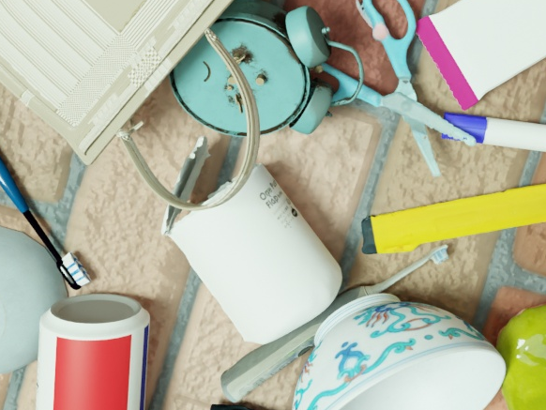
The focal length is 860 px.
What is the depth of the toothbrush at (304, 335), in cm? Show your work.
Edge pixels: (223, 396), (445, 245)
Real span parallel to the image plane ≈ 18.6 cm
Span in the image = sqrt((445 - 223)^2 + (396 - 245)^2) = 268 px
Depth = focal length * real span / span in the image = 860 * 18.6 / 268 = 59.7 cm
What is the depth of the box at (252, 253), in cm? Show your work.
Edge pixels: (196, 141), (324, 310)
Real span parallel to the image plane ≈ 13.9 cm
Span in the image = sqrt((324 - 196)^2 + (310 - 141)^2) = 212 px
Depth = focal length * real span / span in the image = 860 * 13.9 / 212 = 56.4 cm
